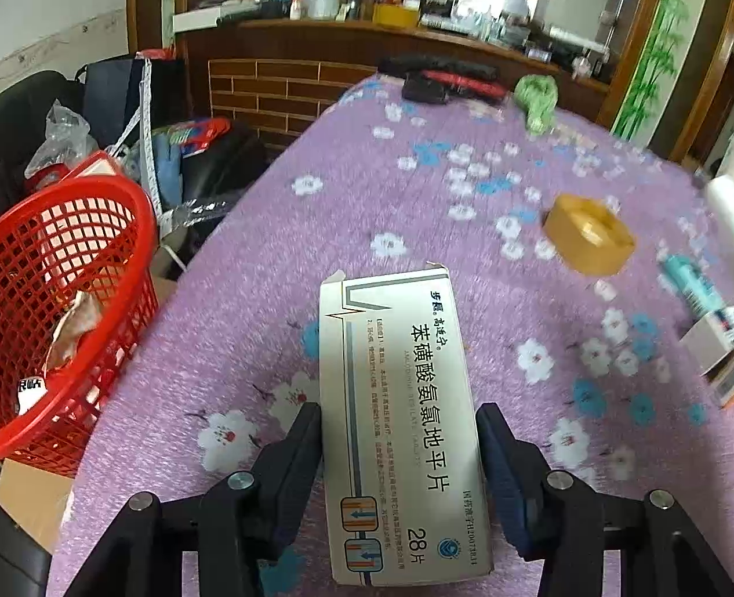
Checking: how far is the spot at pixel [433, 308] from my camera right now? (in mm) No need to be exact. Answer in JSON.
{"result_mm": 123}
What's the extra depth of the spot at pixel [300, 167] beyond the spot at pixel [207, 342]? (in mm) No need to be exact. Answer in JSON.
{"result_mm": 119}
Where along the depth axis is the spot at pixel [385, 206], counting from the camera? (in mm) No need to be exact. Answer in JSON.
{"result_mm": 251}
